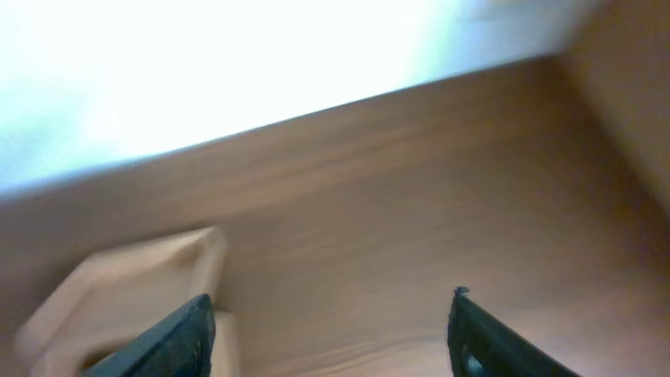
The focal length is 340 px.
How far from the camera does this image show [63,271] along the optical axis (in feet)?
1.73

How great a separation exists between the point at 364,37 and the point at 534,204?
379 mm

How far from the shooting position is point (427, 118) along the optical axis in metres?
0.62

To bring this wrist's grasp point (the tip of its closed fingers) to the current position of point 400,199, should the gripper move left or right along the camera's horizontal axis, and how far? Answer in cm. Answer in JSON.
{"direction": "right", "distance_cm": 11.2}

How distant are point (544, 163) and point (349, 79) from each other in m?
0.36

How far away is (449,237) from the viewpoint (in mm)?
532

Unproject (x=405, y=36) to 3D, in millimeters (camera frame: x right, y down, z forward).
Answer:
(114, -233, 522)

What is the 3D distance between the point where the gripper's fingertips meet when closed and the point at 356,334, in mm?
426

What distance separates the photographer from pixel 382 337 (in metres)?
0.48

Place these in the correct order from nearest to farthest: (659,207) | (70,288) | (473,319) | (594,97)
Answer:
(473,319) → (70,288) → (659,207) → (594,97)

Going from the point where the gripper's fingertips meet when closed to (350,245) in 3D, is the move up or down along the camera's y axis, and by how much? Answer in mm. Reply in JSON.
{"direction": "down", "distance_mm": 56}

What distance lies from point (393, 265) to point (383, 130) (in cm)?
23.9

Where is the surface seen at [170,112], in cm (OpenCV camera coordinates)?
(-25.3, -11.7, 52.9)

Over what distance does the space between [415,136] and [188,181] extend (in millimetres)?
401

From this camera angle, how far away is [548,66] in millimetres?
657

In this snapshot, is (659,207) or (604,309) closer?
(604,309)

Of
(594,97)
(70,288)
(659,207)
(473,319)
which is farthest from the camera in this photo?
(594,97)

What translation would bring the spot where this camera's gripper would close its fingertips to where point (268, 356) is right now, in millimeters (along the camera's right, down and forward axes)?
(-89, 202, 379)

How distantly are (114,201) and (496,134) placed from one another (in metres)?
0.67

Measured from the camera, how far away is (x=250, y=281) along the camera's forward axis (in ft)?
1.69

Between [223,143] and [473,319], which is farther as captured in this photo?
[223,143]

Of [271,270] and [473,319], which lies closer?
[473,319]

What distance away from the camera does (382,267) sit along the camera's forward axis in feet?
1.70

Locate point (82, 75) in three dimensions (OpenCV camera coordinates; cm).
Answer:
(-31.6, -14.1, 42.5)

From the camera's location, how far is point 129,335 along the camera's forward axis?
15.66 inches

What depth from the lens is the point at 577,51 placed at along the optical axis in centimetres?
64.2

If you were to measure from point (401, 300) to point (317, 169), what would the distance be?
0.815ft
